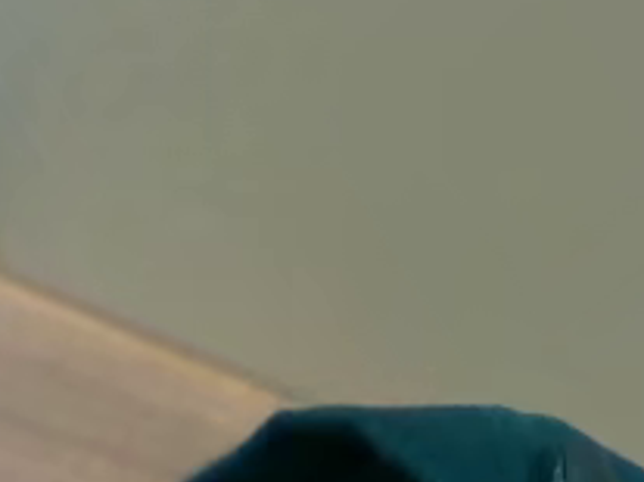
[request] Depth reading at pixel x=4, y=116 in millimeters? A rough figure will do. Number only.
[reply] 581
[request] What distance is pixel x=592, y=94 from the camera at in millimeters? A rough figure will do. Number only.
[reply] 519
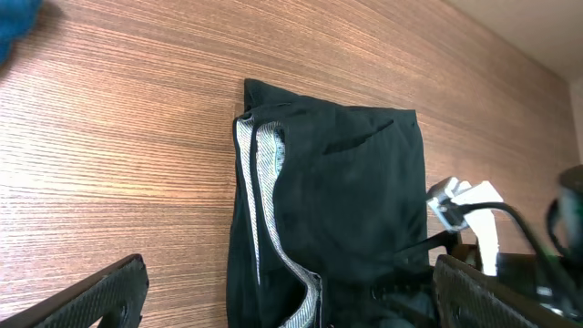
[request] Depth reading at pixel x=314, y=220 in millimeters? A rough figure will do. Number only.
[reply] 305
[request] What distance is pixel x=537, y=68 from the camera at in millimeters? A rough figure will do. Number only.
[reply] 711
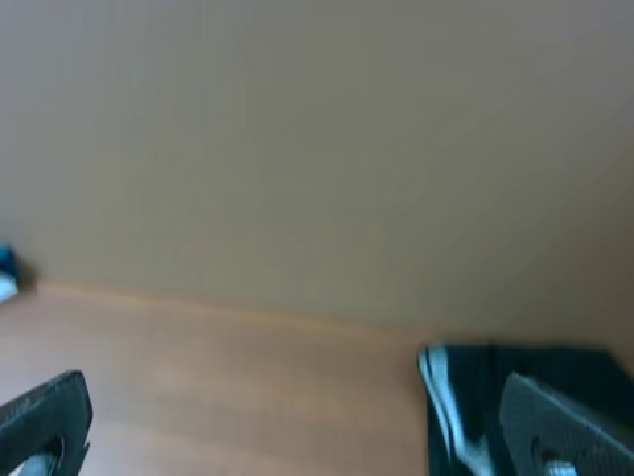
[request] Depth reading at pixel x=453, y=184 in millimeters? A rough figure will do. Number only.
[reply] 504
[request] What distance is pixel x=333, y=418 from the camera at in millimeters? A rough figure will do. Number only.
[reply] 490
